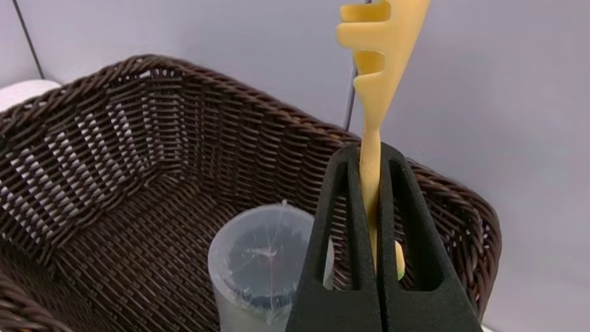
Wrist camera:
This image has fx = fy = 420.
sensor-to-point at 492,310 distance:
11.2 inches
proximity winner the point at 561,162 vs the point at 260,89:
the point at 561,162
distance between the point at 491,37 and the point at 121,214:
11.2 inches
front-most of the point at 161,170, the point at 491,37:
the point at 491,37
